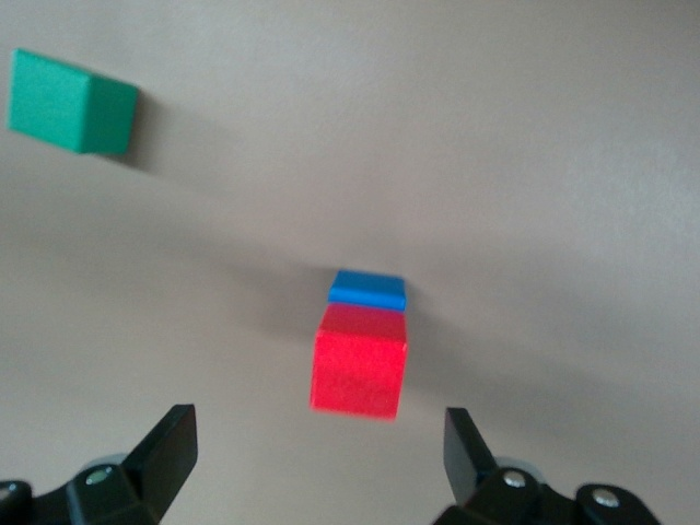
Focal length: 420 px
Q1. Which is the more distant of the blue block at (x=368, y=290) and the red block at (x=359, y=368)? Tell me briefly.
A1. That's the blue block.

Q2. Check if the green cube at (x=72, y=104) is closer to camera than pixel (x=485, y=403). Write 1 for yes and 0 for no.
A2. 1

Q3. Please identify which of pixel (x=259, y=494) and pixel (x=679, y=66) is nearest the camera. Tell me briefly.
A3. pixel (x=679, y=66)

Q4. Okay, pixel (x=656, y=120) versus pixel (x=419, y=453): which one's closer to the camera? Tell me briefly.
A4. Pixel (x=656, y=120) is closer.

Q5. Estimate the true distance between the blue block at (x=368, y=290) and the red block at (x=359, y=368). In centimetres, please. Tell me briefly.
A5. Just about 6.4 centimeters.

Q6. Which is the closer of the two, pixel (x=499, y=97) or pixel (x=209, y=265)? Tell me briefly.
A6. Closer: pixel (x=499, y=97)

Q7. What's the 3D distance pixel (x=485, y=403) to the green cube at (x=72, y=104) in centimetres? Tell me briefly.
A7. approx 35.5 centimeters

